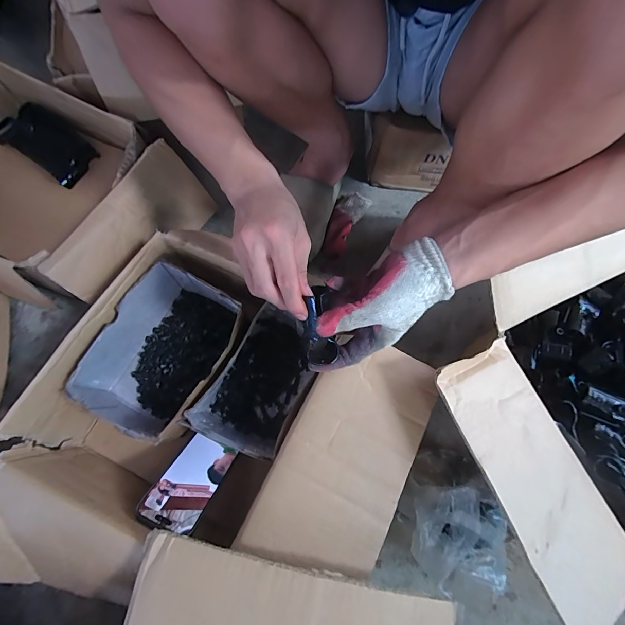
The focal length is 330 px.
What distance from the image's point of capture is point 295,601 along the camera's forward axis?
29.6 centimetres

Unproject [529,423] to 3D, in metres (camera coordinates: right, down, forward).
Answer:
(0.236, 0.121, 0.354)

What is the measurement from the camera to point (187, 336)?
0.523 m

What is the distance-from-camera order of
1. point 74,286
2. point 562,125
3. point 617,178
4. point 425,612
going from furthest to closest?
point 74,286
point 425,612
point 617,178
point 562,125

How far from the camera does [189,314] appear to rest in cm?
53.5

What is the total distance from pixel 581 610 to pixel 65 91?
92.5cm

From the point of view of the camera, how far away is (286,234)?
11.73 inches

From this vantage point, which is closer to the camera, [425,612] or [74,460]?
[425,612]

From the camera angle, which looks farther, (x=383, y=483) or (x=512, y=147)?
(x=383, y=483)

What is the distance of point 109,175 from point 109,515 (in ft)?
1.861

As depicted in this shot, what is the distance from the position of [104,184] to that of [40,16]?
49.8 cm

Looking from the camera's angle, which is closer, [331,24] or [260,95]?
[331,24]

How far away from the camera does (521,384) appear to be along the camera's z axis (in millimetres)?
383

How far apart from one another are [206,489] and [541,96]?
50.7cm

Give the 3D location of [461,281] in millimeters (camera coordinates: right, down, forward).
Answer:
(137, -28, 303)

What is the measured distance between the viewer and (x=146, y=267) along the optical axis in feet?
1.523

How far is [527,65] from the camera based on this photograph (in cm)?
23.5

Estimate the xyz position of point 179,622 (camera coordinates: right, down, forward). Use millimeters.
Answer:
(-121, 284, 299)

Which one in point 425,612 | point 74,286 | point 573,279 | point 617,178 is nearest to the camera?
point 617,178

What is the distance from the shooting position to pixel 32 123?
60.7 centimetres

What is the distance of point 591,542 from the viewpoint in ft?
1.042

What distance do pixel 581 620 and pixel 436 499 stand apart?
0.154 metres

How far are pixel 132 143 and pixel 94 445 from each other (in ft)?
1.486
